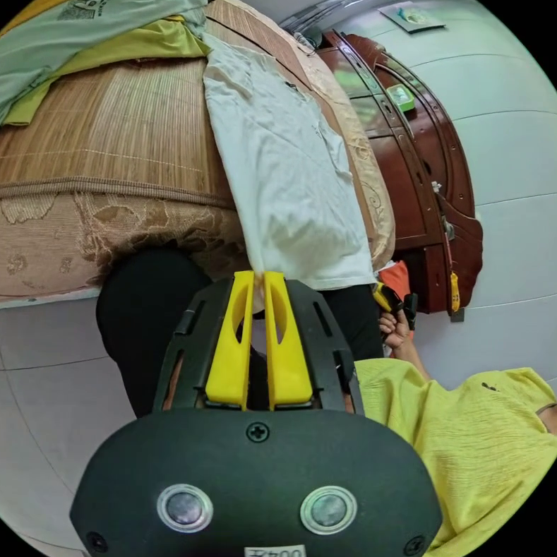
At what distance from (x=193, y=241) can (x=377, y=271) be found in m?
1.031

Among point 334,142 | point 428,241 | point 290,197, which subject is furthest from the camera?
point 428,241

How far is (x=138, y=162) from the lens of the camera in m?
0.209

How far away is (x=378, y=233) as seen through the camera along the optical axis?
1.088m

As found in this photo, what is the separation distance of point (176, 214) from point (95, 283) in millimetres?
197

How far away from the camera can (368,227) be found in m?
0.988

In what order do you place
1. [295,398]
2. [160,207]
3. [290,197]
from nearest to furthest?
[295,398]
[160,207]
[290,197]

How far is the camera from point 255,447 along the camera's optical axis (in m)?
0.043

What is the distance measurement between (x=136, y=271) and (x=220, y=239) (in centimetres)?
15.7

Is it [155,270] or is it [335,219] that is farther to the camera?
[335,219]

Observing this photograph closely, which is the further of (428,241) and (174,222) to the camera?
(428,241)

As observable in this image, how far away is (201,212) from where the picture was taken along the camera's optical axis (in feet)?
0.949

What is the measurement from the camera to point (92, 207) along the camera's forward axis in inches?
6.64

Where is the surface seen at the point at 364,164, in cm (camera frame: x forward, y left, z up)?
(111.0, -57.3, 72.7)

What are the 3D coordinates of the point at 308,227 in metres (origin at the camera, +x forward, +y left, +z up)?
(0.502, -0.079, 0.130)

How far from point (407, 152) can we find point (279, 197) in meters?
1.364

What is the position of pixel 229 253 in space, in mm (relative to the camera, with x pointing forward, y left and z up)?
(388, 97, 51)

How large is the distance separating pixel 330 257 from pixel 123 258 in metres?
0.574

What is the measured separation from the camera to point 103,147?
0.166 m

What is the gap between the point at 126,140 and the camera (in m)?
0.193

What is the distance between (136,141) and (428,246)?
1.512 m

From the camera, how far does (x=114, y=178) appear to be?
0.182 m

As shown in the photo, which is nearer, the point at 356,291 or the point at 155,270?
the point at 155,270
